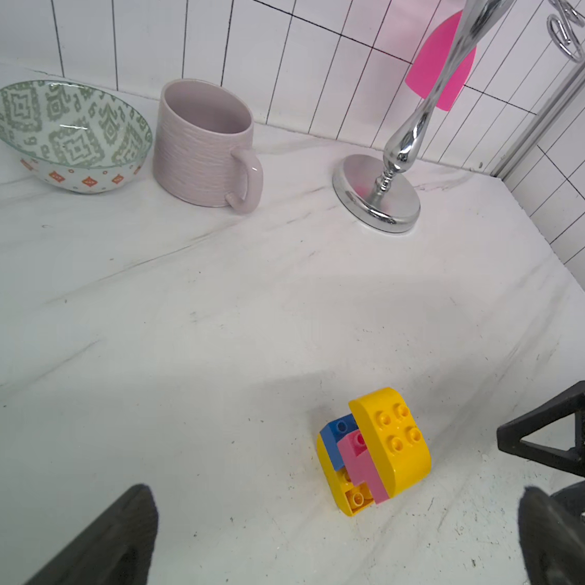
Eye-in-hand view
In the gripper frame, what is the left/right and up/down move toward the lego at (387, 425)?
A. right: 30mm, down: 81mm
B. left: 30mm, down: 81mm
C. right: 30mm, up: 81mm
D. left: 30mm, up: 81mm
A

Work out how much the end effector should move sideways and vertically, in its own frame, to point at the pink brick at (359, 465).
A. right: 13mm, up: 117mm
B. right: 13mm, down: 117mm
B

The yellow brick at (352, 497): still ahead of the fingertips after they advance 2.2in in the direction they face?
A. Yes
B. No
A

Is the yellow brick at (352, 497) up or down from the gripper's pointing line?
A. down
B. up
A

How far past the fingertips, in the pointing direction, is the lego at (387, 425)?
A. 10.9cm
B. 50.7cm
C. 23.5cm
A

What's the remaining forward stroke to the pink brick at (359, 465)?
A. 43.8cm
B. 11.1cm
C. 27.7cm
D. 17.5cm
B

